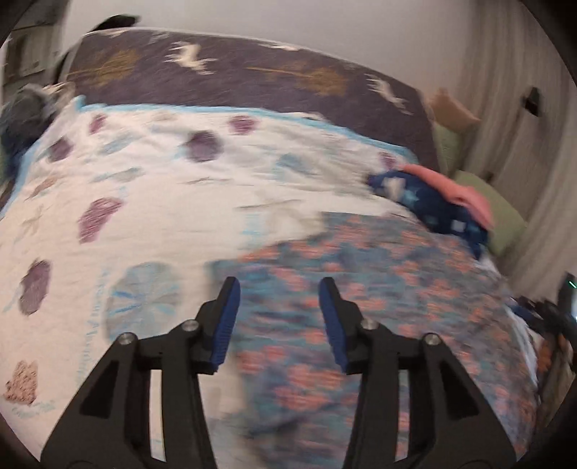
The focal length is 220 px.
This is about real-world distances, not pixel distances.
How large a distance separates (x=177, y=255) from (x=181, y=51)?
3.132ft

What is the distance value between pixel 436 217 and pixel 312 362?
37.7 cm

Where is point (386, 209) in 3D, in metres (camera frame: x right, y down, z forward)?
(0.224, -0.038, 0.421)

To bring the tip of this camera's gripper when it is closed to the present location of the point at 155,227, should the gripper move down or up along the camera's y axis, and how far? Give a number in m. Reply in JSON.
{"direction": "up", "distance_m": 0.036}

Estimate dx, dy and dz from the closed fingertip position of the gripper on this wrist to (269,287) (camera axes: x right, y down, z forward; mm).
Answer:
(-8, 22, 73)

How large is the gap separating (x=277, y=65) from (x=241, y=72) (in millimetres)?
167

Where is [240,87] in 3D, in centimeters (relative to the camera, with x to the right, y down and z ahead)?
(-14.5, -53.3, 71.1)

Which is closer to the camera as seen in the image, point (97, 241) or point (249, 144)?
point (97, 241)

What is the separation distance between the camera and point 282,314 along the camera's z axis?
0.19m

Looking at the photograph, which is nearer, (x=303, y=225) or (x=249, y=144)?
(x=303, y=225)

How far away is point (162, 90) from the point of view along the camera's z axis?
2.073ft

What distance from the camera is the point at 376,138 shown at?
815 millimetres

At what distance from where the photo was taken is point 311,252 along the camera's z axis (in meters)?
0.25

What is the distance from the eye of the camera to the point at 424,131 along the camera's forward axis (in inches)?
35.78

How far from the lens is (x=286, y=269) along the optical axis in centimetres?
22.6

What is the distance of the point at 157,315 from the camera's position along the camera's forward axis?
0.18 m

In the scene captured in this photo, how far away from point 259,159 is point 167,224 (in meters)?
0.34

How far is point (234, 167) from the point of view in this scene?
0.54 metres

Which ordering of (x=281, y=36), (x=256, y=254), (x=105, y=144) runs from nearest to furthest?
(x=256, y=254)
(x=105, y=144)
(x=281, y=36)

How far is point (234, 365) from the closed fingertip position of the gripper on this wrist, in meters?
0.08

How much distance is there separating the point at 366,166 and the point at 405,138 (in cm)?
39.9

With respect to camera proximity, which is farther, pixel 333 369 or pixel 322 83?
pixel 322 83

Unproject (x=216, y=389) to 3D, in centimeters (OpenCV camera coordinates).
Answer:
(-4.8, 12.4, 13.1)

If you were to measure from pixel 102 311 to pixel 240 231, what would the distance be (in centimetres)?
20.4

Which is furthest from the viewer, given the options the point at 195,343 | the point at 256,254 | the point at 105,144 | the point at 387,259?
the point at 105,144

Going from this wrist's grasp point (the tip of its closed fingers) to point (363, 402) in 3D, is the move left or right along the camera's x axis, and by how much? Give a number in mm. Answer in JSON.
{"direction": "right", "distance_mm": 23}

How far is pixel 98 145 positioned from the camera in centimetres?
47.8
